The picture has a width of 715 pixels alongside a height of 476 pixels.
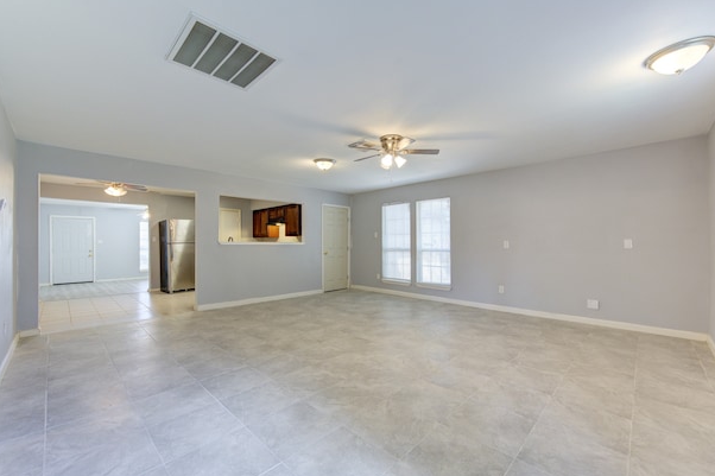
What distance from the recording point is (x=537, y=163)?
16.6ft

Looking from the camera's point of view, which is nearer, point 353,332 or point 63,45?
point 63,45

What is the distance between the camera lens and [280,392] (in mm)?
2510

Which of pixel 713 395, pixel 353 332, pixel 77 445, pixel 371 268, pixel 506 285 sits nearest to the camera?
pixel 77 445

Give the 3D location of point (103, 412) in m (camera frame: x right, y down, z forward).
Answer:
(-1.79, 1.23, 2.21)

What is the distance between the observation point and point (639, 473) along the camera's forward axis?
1.65m

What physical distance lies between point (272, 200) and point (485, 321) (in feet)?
14.8

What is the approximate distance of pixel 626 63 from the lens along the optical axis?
2.27 meters

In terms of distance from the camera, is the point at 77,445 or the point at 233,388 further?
the point at 233,388

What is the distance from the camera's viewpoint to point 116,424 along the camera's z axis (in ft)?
6.77

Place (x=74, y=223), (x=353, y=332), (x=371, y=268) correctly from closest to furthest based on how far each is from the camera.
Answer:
(x=353, y=332) < (x=371, y=268) < (x=74, y=223)

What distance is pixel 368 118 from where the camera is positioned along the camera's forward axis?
125 inches

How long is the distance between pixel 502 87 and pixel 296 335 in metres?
3.49

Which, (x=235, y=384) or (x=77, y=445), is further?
(x=235, y=384)

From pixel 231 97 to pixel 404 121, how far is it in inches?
65.4

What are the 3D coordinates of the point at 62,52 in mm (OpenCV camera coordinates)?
(-1987, -1245, 2136)

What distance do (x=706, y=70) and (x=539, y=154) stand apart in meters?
2.22

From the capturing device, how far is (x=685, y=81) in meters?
2.54

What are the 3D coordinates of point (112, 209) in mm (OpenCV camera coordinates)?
(-7523, -863, 9692)

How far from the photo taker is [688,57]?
6.86 feet

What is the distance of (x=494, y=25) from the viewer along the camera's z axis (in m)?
1.87

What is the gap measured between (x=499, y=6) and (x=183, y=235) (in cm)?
814

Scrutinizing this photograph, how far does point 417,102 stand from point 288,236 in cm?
591
